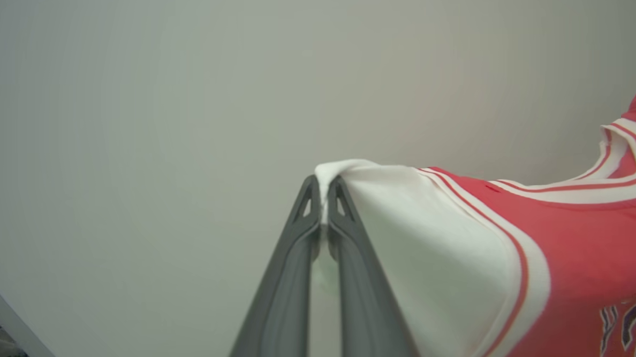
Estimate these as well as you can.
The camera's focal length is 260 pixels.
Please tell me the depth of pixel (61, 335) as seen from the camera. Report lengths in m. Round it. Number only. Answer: 0.31
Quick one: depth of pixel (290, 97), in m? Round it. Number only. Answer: 0.27
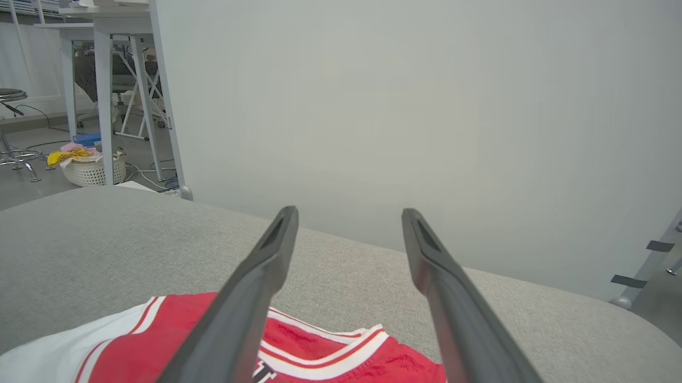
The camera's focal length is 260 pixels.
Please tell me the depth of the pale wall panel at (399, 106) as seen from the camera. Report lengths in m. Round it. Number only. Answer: 0.53
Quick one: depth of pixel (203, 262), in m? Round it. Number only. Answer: 0.34
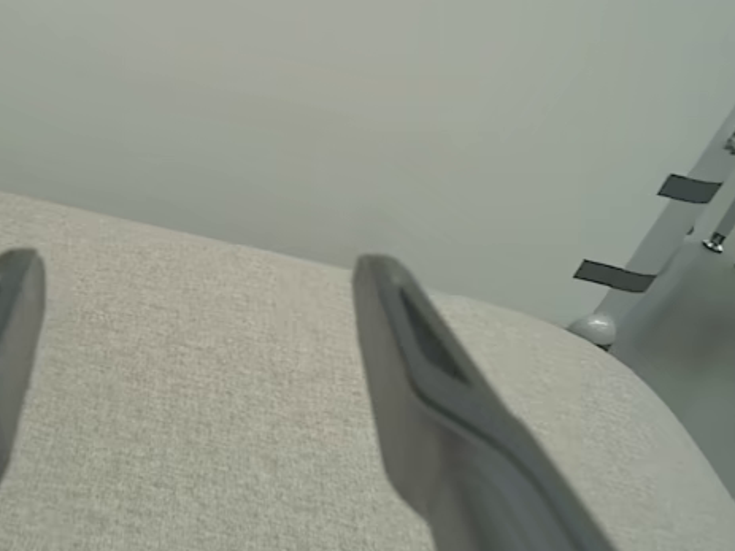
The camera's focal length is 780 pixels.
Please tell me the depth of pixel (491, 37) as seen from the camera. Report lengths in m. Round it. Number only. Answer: 0.58
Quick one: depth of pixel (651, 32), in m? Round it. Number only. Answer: 0.59
